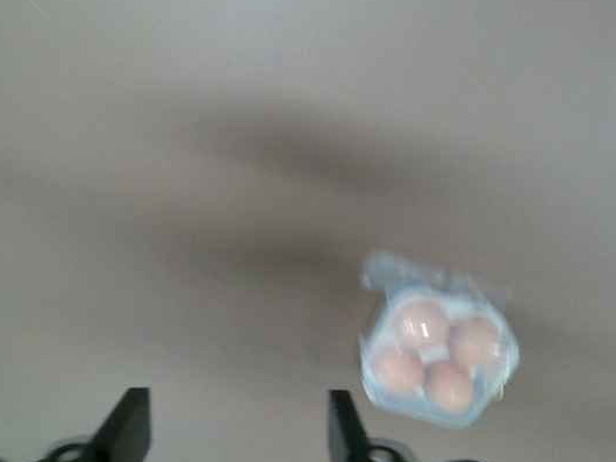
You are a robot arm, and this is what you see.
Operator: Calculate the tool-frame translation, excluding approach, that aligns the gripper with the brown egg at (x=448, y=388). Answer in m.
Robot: right 0.156 and down 0.075
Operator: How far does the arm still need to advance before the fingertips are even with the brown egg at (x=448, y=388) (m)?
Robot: 0.192
